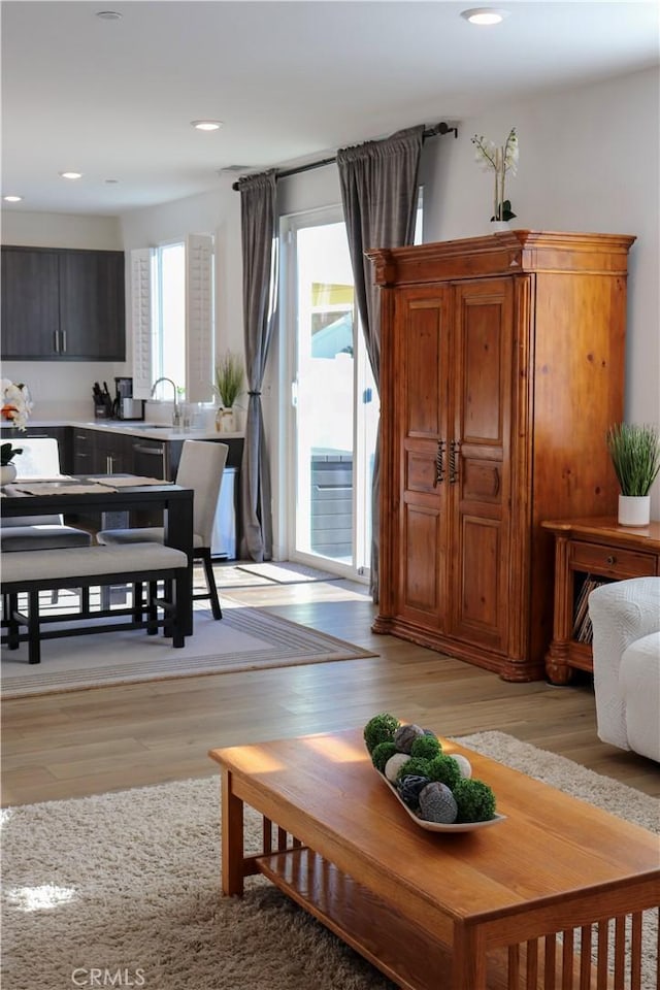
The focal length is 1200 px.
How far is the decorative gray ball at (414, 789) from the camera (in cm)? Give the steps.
Opposite edges: (424, 776), (409, 806)
True size: about 7.1 cm
Size in pixels = sqrt((424 - 409)^2 + (806 - 776)^2) = 34 px
Depth = focal length * true size / size in pixels = 1200 * 7.1 / 34 = 250.6 cm
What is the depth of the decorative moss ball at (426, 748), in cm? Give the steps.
Opposite edges: (411, 747), (442, 747)
True size: about 6.6 cm
Size in pixels = 442 - 411 = 31 px
Depth = focal length * true size / size in pixels = 1200 * 6.6 / 31 = 255.5 cm
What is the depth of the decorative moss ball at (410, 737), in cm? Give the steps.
Opposite edges: (393, 736), (423, 736)
True size: about 6.5 cm
Size in pixels = 423 - 393 = 30 px
Depth = focal length * true size / size in pixels = 1200 * 6.5 / 30 = 260.0 cm
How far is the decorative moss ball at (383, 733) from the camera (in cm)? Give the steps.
Opposite edges: (364, 740), (399, 721)
True size: about 9.1 cm
Size in pixels = sqrt((399 - 364)^2 + (740 - 721)^2) = 40 px
Depth = focal length * true size / size in pixels = 1200 * 9.1 / 40 = 273.0 cm
